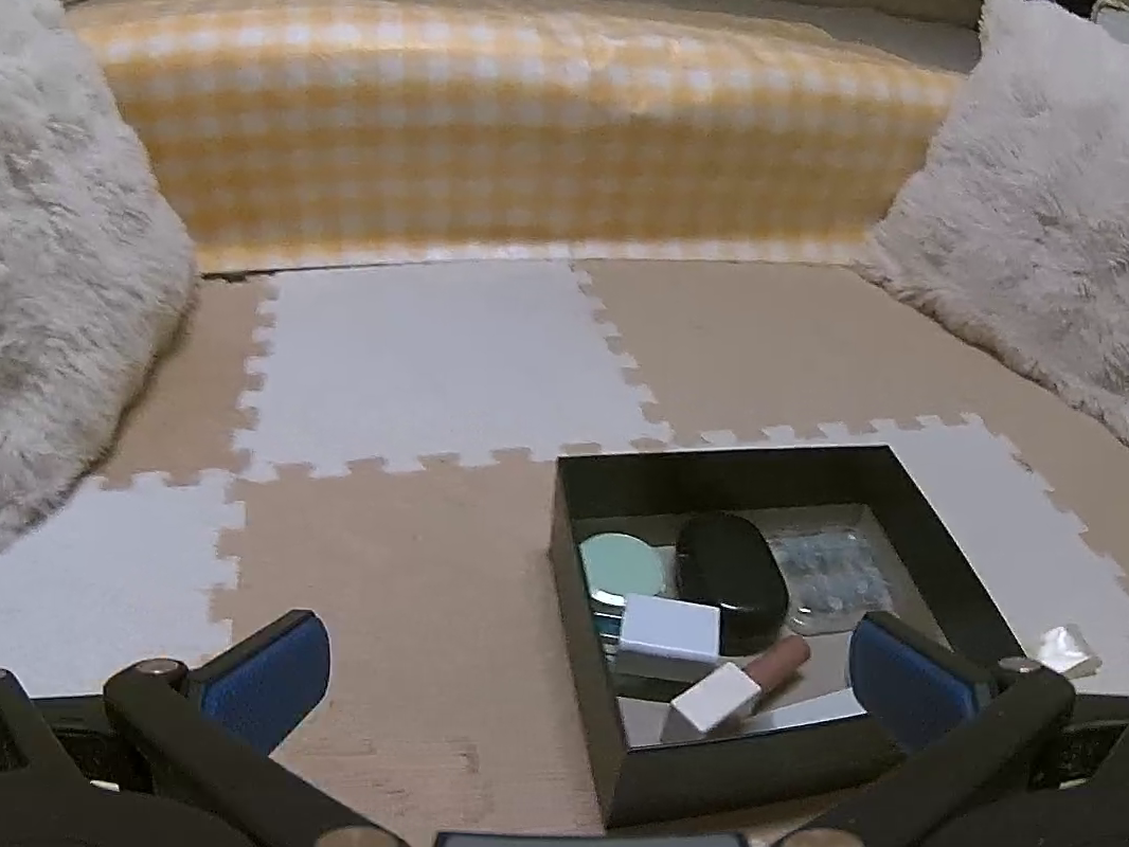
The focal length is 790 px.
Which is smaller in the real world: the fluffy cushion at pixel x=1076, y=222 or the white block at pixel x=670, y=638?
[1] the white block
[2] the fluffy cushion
[1]

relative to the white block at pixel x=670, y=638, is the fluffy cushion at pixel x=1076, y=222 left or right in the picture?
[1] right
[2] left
[1]

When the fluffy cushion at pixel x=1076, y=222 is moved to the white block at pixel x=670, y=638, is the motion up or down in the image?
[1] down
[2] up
[1]

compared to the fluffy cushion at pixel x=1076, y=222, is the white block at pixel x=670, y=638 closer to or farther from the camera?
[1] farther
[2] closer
[2]

